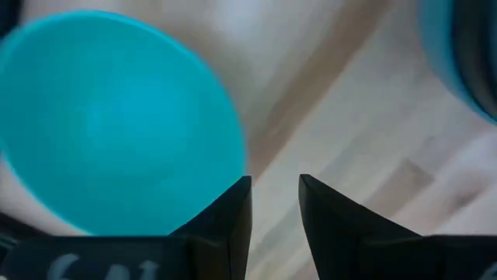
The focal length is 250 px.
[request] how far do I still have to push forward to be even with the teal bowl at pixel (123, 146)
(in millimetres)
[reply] 88 millimetres
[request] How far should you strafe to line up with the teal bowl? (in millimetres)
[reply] left 111 millimetres
